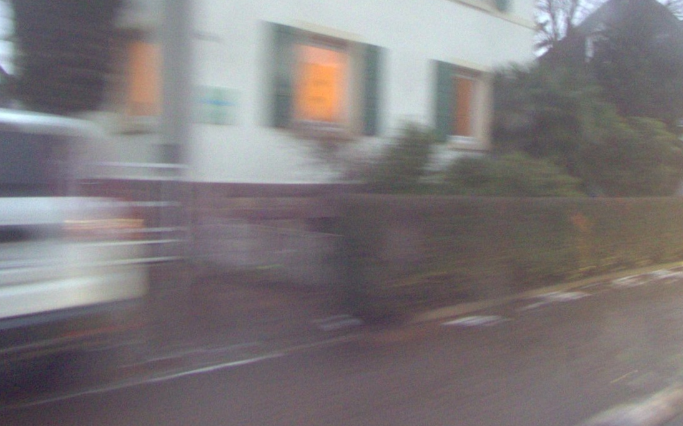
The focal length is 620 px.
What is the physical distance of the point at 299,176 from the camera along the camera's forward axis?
9755 mm

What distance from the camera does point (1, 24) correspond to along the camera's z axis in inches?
281

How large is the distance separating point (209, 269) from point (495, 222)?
3.90m

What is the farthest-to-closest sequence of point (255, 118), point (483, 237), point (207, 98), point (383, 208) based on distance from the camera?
point (255, 118), point (207, 98), point (483, 237), point (383, 208)

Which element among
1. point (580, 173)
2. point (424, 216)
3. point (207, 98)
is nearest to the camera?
point (424, 216)

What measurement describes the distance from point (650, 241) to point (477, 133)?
4.73 m

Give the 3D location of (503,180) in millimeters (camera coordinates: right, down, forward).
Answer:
(2452, -481, 9460)

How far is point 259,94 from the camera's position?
9.25 m

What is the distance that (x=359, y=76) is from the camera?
10667 mm

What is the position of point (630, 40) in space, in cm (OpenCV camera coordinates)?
(865, -497, 1863)

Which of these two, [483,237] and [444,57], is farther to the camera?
[444,57]

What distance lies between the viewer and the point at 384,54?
10920 mm

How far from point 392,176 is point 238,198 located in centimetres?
251

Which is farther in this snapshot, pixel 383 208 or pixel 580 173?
pixel 580 173

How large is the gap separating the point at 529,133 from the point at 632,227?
4.52 meters

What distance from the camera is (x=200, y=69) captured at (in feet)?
28.1

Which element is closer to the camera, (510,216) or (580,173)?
(510,216)

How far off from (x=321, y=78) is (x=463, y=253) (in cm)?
885

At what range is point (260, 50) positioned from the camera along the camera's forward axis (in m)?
9.20

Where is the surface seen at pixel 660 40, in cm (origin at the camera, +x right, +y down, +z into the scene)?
(993, -519, 1941)

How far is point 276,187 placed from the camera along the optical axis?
9.49 meters

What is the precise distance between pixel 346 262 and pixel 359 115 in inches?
212

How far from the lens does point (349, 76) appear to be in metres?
10.7
